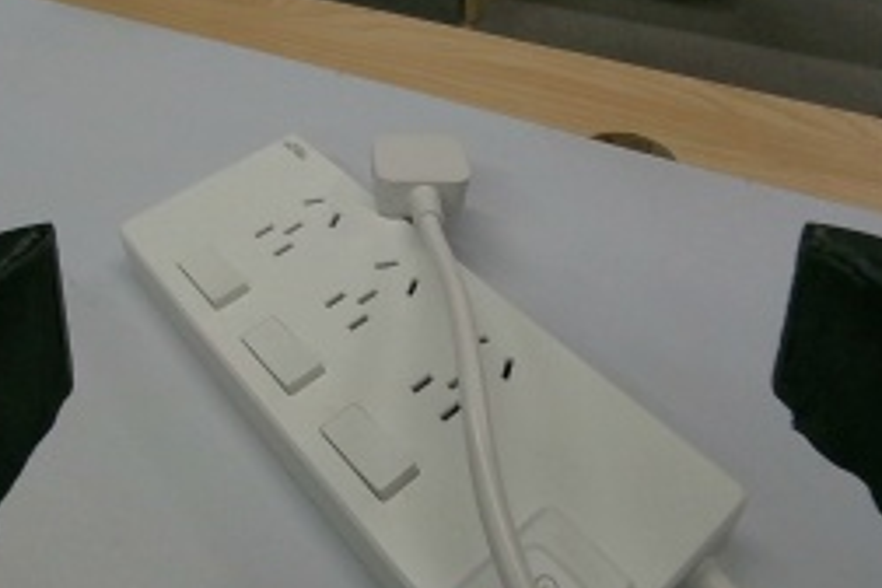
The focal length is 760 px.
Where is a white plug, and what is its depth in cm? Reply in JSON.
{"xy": [418, 162], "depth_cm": 28.5}
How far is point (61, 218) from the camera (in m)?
0.34
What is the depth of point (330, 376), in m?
0.24
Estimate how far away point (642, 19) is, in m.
1.53
